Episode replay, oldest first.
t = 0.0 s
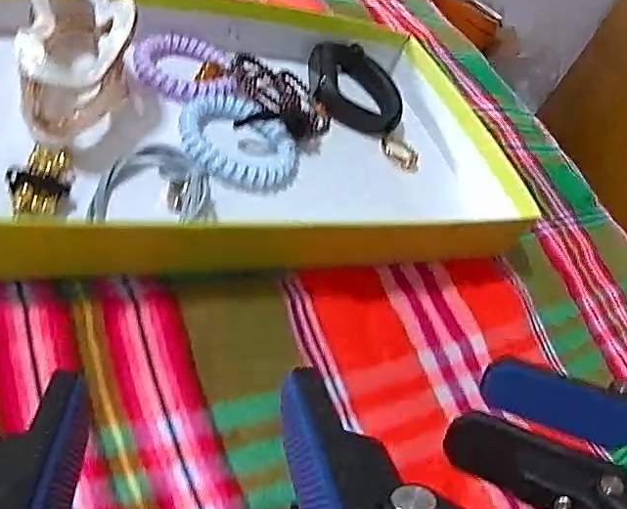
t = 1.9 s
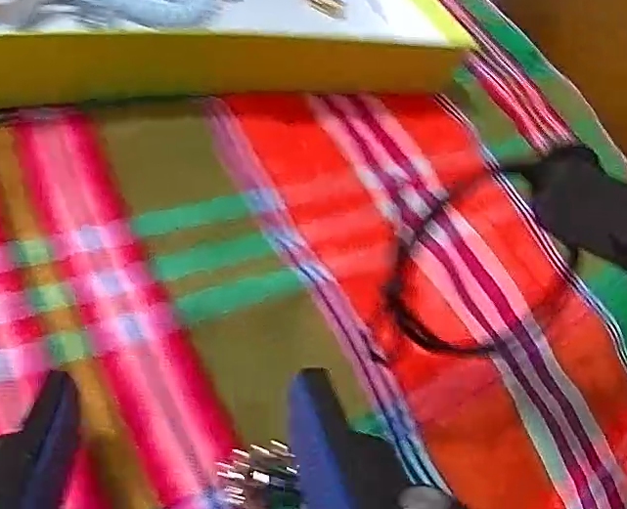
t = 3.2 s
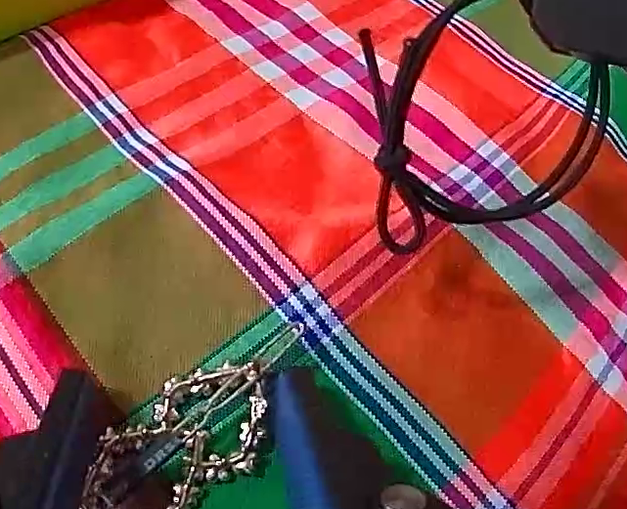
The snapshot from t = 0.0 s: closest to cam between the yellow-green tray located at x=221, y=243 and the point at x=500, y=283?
The yellow-green tray located at x=221, y=243, I think.
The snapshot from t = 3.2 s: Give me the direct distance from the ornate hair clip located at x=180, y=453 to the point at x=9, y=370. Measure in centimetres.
Best guess: 4.3 cm.
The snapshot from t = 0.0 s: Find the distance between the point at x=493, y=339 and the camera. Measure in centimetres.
Its depth is about 27.1 cm.
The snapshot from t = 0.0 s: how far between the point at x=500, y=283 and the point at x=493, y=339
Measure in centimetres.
Somewhere around 3.8 cm.
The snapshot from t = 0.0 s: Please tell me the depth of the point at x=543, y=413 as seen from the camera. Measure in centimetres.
About 18.4 cm.
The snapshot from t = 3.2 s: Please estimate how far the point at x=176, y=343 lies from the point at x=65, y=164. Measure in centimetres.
About 6.1 cm, straight-line.
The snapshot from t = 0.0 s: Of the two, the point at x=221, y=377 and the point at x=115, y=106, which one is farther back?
The point at x=115, y=106 is further away.
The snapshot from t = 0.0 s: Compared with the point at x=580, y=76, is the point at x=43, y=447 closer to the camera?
Yes
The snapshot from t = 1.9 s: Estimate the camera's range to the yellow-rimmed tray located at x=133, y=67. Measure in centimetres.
The camera is 18.8 cm from the yellow-rimmed tray located at x=133, y=67.
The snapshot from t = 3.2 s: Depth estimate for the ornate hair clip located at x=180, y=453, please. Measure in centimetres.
11.8 cm from the camera.
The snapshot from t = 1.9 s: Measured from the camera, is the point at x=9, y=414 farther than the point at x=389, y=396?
No
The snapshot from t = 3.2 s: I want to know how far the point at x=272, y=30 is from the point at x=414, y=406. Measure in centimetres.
Best guess: 13.4 cm.
